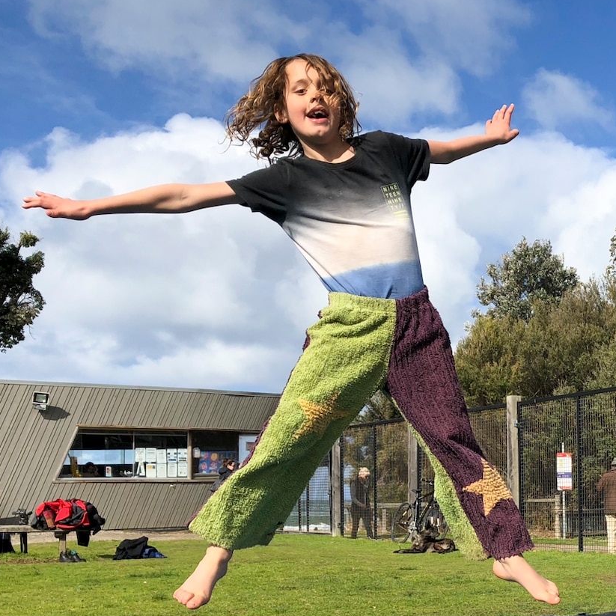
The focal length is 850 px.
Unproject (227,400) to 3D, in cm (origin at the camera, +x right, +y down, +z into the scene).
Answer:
(-210, 241, 2214)

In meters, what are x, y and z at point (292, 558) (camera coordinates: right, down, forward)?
(-0.21, 3.36, 11.43)

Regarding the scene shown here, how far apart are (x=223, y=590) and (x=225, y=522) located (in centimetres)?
548

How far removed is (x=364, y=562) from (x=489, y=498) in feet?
27.9

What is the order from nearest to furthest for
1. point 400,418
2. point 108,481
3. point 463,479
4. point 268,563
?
point 463,479, point 268,563, point 400,418, point 108,481

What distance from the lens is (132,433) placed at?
69.4ft

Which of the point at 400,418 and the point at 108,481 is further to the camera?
the point at 108,481

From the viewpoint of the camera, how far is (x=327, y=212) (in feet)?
9.46

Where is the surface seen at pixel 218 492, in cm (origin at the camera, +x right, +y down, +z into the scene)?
(-29, 60, 276)

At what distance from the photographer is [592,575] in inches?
347

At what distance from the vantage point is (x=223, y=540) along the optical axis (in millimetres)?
2734

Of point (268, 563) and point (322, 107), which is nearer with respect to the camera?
point (322, 107)

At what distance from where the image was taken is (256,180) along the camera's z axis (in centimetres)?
294

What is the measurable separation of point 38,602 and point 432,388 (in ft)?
19.6

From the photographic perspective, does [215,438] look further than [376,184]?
Yes

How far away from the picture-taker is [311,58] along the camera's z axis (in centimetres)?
305

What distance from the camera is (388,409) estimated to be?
24822mm

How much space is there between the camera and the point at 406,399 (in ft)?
9.01

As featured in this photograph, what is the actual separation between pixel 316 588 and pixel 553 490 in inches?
224

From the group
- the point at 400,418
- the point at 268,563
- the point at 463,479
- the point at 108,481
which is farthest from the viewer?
the point at 108,481

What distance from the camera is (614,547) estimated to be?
1144cm

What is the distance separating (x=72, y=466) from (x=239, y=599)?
14.2m

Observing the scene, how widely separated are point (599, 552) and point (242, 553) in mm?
4972
